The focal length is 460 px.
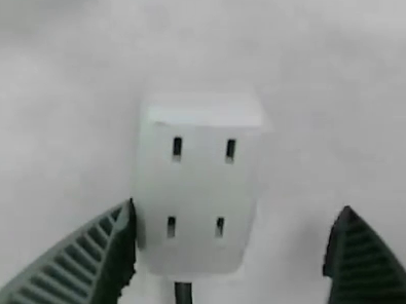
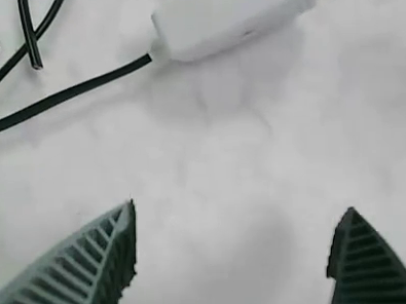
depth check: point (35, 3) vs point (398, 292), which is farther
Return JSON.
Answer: {"answer": "point (35, 3)"}
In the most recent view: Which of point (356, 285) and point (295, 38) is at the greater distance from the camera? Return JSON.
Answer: {"answer": "point (295, 38)"}
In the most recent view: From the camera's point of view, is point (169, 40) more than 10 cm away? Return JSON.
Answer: {"answer": true}
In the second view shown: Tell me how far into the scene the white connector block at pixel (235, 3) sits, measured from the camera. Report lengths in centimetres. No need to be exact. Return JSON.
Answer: {"answer_cm": 14}
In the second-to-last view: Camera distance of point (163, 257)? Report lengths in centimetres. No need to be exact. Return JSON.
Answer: {"answer_cm": 12}
